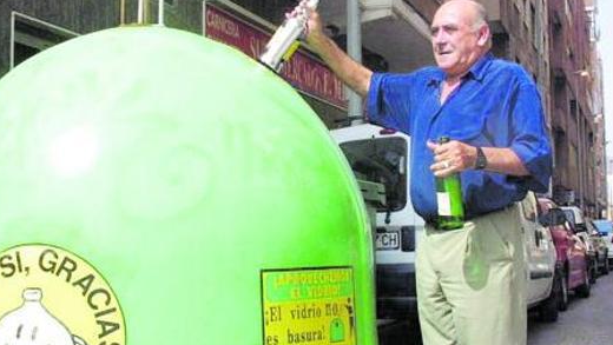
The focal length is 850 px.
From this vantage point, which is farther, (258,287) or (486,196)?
(486,196)

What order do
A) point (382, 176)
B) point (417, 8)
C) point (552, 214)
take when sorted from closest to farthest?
point (382, 176), point (552, 214), point (417, 8)

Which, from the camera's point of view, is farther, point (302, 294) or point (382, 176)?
point (382, 176)

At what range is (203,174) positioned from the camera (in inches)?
79.2

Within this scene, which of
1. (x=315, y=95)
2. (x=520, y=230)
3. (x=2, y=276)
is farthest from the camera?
(x=315, y=95)

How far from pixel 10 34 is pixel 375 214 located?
13.1ft

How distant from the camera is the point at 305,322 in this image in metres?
2.10

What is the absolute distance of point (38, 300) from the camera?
1949 mm

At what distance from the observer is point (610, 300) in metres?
13.2

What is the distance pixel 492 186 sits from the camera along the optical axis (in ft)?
9.76

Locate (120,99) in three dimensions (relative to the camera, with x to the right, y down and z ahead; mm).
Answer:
(-454, -179, 2097)

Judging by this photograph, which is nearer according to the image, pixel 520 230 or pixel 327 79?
pixel 520 230

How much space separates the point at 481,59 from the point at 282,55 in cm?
85

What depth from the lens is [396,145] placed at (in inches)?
281

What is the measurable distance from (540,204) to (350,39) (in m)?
3.38

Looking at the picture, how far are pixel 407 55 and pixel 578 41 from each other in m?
59.9

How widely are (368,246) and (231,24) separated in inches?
399

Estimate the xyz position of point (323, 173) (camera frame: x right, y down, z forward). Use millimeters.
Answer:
(46, 3, 2244)

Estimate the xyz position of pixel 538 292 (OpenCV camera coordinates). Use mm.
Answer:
(2435, 1264, 8833)

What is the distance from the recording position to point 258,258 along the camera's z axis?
6.62 ft

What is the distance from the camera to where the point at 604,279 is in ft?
64.6

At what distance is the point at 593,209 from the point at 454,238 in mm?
78219

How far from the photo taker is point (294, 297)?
2076 millimetres
